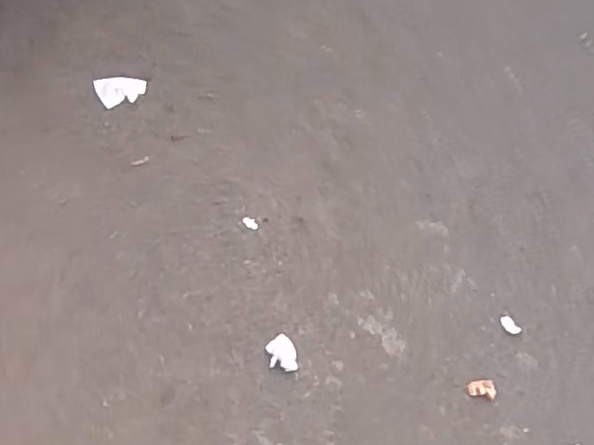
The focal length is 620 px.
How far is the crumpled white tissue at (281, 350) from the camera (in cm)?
126.9
